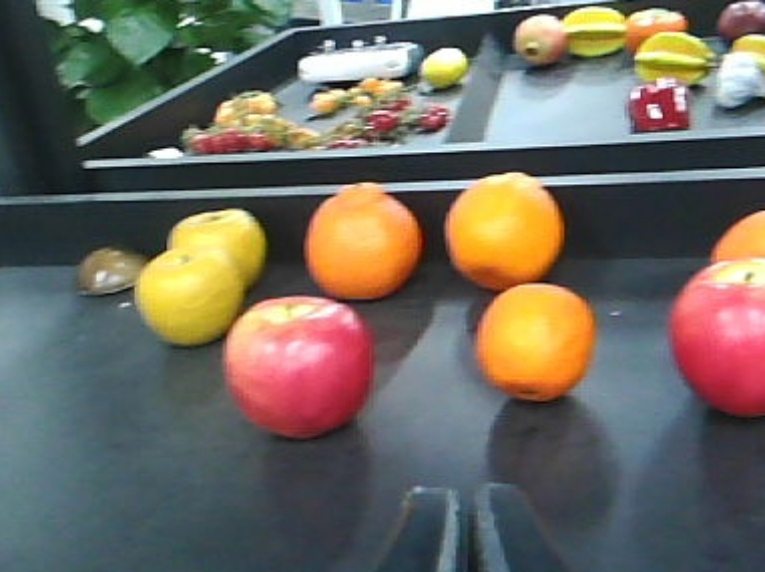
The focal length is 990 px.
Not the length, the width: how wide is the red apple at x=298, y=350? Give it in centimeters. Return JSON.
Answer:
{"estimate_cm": 9.4}
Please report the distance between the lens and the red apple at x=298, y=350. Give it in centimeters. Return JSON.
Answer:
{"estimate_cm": 61.7}
